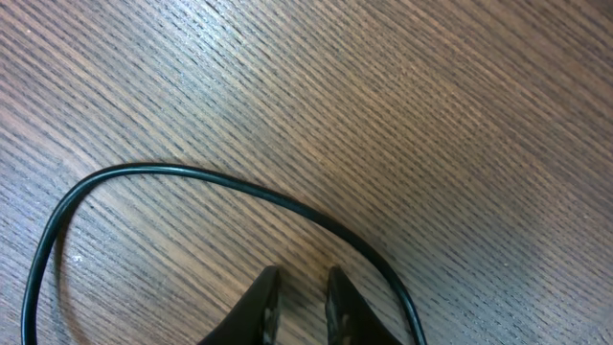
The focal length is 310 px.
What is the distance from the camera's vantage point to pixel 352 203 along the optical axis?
0.096 meters

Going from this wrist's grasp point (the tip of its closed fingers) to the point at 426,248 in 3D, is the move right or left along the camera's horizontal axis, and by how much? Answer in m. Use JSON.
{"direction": "right", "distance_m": 0.039}

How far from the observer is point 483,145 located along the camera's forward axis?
0.094 metres

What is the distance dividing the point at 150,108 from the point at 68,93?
0.026m

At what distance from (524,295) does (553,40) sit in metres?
0.079

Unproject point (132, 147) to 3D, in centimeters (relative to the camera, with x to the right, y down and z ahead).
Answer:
(-5.4, -0.8, 9.5)

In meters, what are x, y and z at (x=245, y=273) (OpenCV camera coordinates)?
(-0.020, 0.032, 0.099)

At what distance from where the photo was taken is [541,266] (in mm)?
98

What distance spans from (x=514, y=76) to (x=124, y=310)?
0.469 ft

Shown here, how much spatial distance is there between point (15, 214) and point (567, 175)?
0.569 feet

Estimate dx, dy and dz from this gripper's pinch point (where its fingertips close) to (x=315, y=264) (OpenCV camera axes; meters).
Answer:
(0.004, -0.005, 0.004)

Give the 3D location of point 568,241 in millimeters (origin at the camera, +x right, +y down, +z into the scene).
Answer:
(82, 22, 97)

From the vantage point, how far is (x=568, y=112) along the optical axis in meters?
0.092

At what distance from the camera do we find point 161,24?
0.091 m

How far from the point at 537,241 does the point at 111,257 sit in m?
0.136

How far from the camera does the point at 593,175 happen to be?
0.094 metres

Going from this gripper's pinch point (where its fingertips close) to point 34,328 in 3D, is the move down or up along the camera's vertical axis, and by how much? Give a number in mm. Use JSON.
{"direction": "down", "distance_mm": 17}

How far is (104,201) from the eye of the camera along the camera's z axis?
97 millimetres

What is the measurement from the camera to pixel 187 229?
3.85 inches

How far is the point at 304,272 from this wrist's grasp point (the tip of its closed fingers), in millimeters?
4

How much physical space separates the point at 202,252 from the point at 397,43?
0.087m

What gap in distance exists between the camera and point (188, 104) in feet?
0.306
